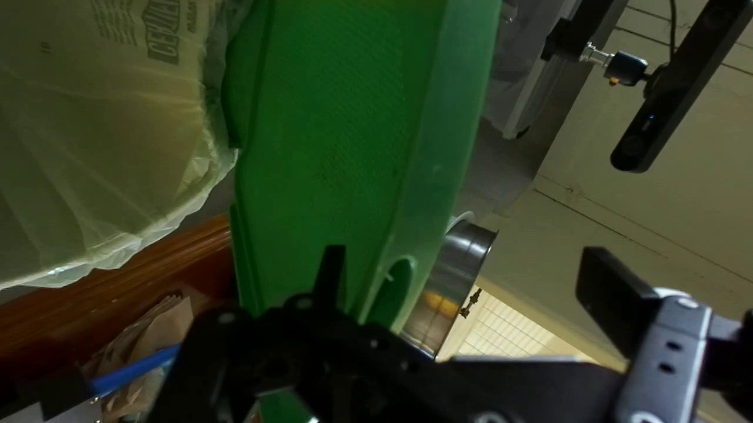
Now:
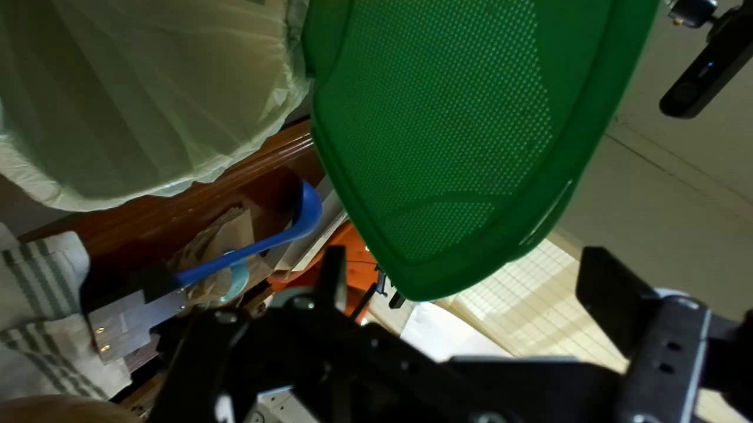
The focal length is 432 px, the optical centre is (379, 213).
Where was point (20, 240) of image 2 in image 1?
out of view
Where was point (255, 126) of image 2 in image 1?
[170, 200]
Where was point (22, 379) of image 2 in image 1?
out of view
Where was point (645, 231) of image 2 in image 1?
hidden
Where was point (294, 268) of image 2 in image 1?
hidden
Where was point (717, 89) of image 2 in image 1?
[663, 141]
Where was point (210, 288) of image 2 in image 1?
[135, 396]
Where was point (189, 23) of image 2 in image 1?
[96, 89]
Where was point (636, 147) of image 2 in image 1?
[599, 213]
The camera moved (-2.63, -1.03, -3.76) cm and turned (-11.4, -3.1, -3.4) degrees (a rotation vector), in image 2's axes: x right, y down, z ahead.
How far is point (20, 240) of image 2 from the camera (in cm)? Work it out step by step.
Same point in image 1: out of view, so can't triangulate
Depth ≈ 34.4 cm
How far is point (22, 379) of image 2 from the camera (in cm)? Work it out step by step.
Same point in image 1: out of view, so can't triangulate
Depth ≈ 37.2 cm
